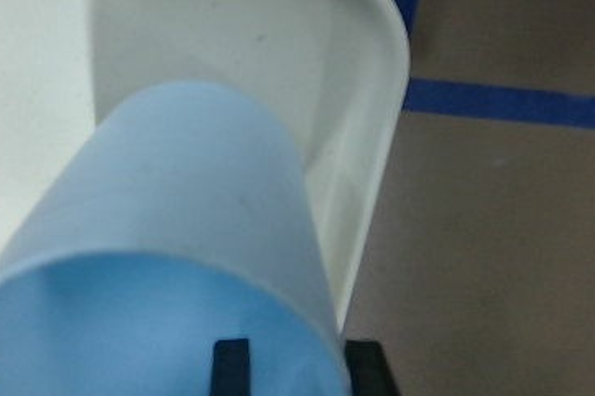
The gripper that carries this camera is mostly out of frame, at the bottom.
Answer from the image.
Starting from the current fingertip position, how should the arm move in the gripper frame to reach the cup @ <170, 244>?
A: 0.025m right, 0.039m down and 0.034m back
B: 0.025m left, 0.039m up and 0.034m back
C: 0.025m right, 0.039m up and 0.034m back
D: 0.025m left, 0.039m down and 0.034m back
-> B
